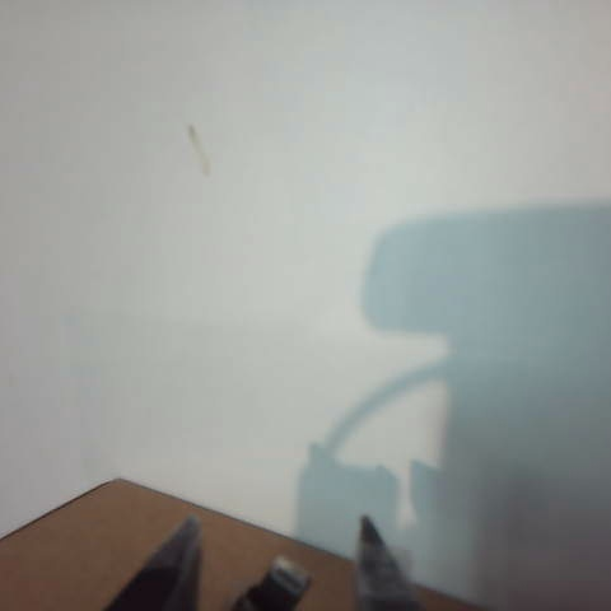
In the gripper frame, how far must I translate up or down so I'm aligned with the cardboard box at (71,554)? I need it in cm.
5.0 cm down.
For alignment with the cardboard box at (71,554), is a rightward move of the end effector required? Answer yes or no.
No.
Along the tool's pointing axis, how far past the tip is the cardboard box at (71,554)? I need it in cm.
3.5 cm.
